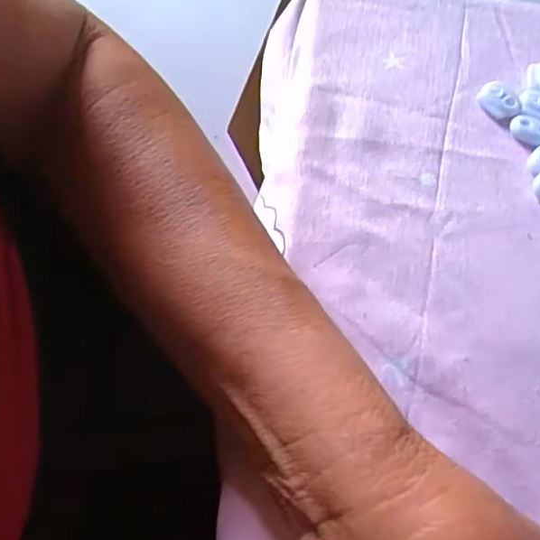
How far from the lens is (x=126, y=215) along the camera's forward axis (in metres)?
0.21

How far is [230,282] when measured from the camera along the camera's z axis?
19.3 centimetres

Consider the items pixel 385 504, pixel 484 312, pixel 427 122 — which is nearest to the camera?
pixel 385 504

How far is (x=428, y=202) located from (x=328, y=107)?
0.234 feet

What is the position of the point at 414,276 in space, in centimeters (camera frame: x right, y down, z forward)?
(6.5, 0.3, 26.1)

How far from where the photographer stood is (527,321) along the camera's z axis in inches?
10.03

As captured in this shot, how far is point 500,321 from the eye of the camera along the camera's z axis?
25.4 centimetres

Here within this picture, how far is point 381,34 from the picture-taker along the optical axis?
12.84 inches

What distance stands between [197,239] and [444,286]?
121 millimetres

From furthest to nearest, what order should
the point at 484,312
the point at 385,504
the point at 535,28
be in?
the point at 535,28, the point at 484,312, the point at 385,504

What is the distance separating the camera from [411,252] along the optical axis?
26.6 cm

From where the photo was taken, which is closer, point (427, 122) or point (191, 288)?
point (191, 288)

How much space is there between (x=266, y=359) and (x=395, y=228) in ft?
0.38

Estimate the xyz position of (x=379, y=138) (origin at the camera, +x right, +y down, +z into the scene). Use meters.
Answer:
(0.055, -0.066, 0.292)

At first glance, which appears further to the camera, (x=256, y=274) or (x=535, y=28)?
(x=535, y=28)

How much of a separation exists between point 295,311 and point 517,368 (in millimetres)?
114

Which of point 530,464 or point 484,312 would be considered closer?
point 530,464

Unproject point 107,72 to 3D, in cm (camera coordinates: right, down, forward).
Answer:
(-6.6, -8.0, 23.3)

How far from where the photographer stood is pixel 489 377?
24.1 centimetres

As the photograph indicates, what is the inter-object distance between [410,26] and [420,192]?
0.371ft

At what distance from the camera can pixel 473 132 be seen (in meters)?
0.30

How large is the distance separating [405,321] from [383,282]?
0.067 ft

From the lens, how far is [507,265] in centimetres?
26.8
